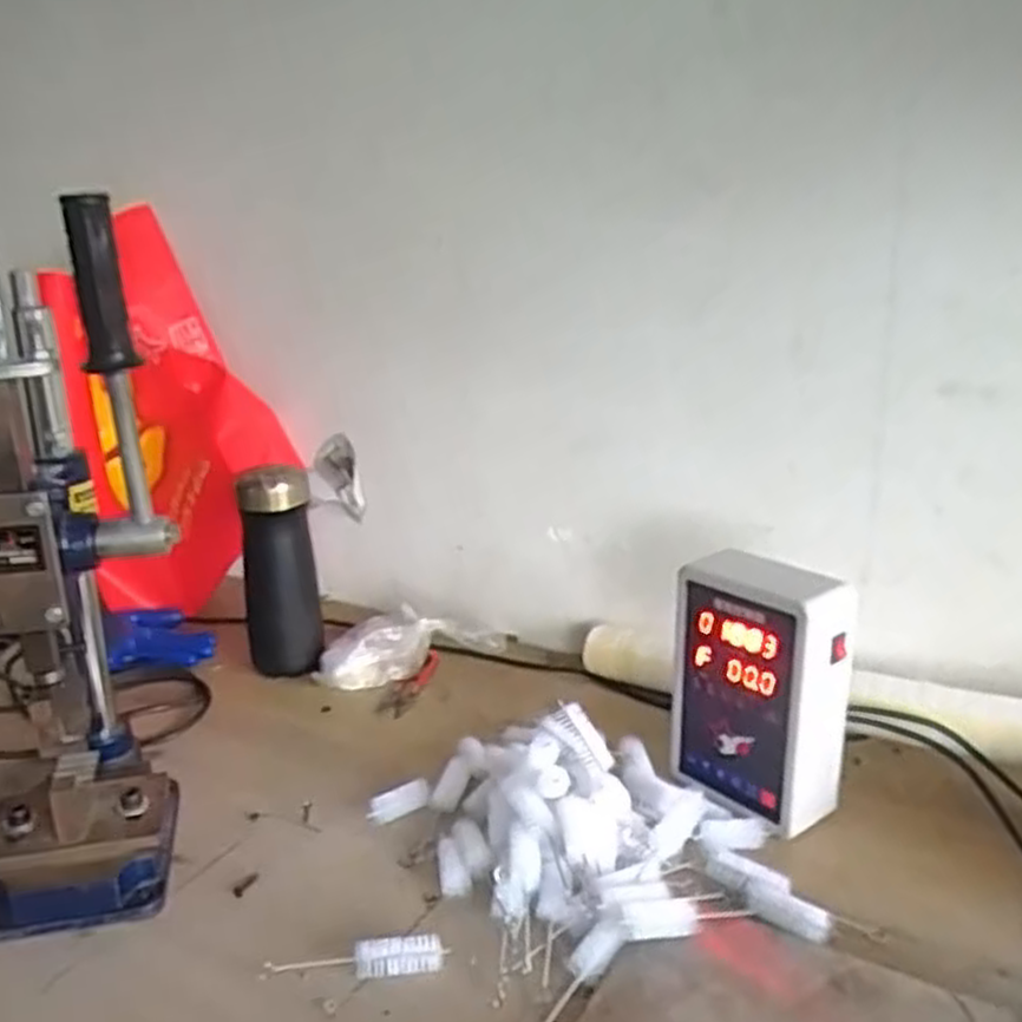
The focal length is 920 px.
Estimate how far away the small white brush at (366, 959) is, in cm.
53.9
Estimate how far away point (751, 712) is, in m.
0.626
